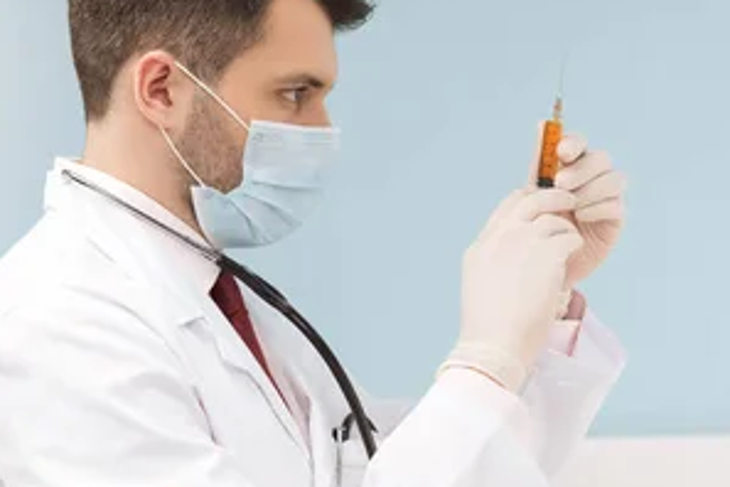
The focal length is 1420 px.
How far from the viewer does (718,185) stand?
2.01 m

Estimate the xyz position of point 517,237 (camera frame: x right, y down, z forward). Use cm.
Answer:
(13, -1, 119)

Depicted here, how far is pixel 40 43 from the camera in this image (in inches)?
80.2

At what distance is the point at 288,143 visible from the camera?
1286mm

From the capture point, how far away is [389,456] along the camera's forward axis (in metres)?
1.05

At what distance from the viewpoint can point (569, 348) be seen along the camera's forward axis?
1371 millimetres

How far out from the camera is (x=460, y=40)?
6.65 ft

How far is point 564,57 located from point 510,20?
0.09 metres

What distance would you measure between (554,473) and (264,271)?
0.76 meters

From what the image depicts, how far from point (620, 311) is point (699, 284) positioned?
12 centimetres

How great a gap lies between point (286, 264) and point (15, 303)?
912mm

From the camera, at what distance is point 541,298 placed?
114 cm

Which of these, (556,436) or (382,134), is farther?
(382,134)

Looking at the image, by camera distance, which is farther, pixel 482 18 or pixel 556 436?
pixel 482 18

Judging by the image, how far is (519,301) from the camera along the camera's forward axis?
44.6 inches

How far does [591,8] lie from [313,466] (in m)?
1.00

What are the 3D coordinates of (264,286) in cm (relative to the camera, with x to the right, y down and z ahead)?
(-9, 4, 134)

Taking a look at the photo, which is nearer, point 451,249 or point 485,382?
point 485,382

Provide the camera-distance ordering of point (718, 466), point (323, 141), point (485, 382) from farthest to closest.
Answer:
1. point (718, 466)
2. point (323, 141)
3. point (485, 382)

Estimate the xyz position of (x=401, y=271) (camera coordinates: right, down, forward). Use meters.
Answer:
(0.05, 0.04, 2.01)

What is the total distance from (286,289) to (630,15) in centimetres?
63

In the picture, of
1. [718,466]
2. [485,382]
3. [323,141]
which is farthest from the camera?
[718,466]

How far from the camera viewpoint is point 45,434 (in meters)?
1.03
